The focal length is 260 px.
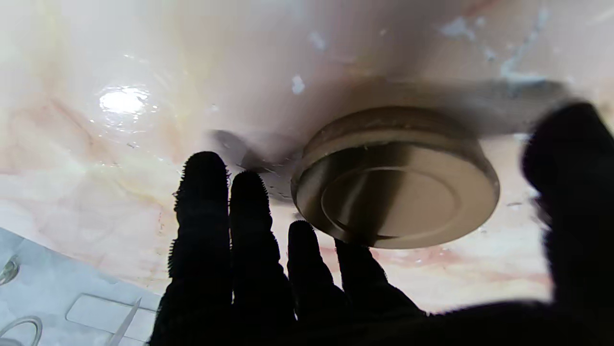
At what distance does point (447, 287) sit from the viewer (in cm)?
21.7

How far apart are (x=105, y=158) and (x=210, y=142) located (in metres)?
0.079

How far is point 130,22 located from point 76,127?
85 millimetres

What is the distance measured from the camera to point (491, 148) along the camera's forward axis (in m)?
0.108

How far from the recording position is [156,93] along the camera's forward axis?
115mm

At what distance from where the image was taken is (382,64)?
0.089m

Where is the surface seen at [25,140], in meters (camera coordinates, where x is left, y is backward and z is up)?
(0.174, -0.156, 0.018)

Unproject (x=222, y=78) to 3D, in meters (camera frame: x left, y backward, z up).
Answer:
(0.035, -0.103, 0.036)

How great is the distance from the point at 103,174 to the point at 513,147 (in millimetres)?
230

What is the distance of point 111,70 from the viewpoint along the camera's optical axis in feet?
0.358

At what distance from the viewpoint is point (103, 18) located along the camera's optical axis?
9.3 centimetres

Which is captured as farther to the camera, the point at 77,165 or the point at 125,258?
the point at 125,258

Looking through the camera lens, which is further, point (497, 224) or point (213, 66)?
point (497, 224)

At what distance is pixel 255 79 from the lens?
101 millimetres

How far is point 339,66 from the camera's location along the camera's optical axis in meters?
0.091

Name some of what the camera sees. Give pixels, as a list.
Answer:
- lid [395, 188]

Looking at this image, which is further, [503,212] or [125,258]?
[125,258]

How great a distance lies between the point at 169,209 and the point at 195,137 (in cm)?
9.2
